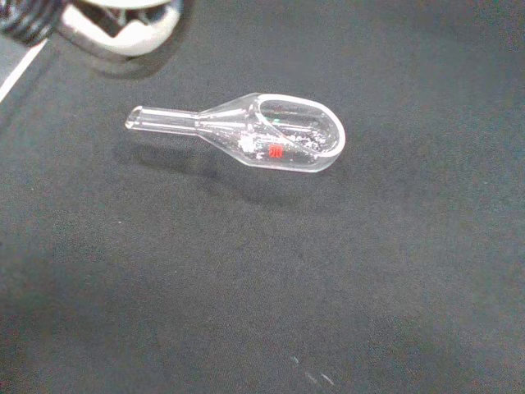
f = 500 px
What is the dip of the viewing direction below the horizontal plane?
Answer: 58 deg.
